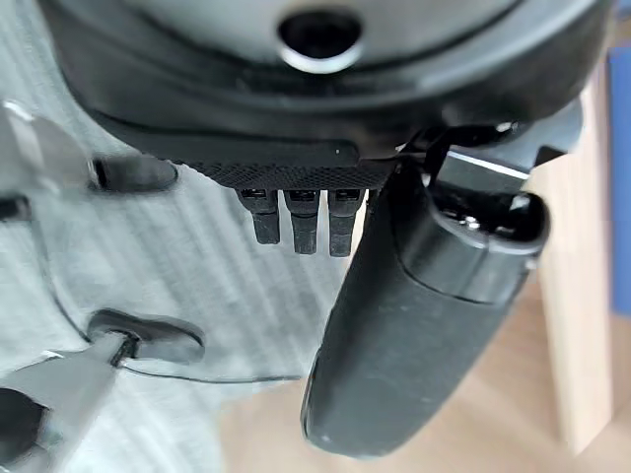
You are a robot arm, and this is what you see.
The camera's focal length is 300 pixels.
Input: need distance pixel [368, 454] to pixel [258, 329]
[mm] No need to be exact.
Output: 575 mm.
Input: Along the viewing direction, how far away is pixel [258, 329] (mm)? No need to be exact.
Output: 636 mm.
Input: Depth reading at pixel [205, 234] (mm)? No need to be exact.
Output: 574 mm.
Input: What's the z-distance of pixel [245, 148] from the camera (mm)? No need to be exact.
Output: 58 mm.
